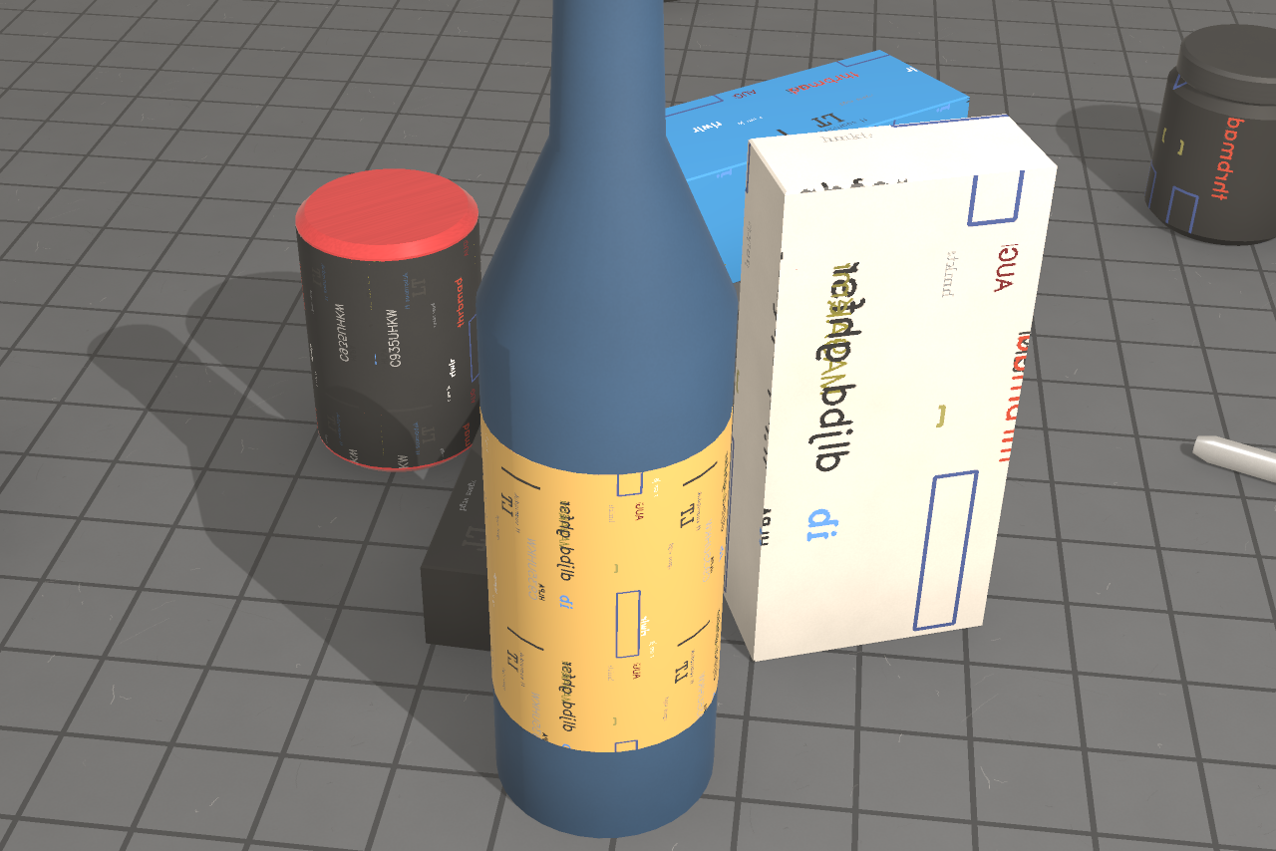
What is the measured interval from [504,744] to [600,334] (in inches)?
6.90

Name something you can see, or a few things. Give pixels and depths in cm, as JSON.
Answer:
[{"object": "can", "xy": [392, 316], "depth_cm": 70.9}]

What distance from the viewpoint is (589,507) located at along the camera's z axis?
0.512 metres

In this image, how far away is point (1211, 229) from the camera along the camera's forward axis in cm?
92.2

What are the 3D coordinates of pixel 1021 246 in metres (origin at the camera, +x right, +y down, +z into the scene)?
(0.126, -0.059, 0.584)

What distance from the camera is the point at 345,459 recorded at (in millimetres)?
757

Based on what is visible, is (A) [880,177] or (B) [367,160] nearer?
(A) [880,177]

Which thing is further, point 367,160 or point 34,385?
point 367,160

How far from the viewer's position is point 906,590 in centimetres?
66.0

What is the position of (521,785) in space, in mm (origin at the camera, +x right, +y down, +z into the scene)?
(-39, 120, 594)

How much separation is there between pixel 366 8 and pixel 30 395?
47.2 centimetres

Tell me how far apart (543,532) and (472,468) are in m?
0.177

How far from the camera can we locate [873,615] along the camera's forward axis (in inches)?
26.11

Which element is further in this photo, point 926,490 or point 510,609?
point 926,490

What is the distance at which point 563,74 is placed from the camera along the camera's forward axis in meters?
0.466

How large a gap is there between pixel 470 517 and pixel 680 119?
30.5cm

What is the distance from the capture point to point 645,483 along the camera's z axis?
20.05 inches

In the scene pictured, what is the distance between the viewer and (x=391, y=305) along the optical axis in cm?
70.6
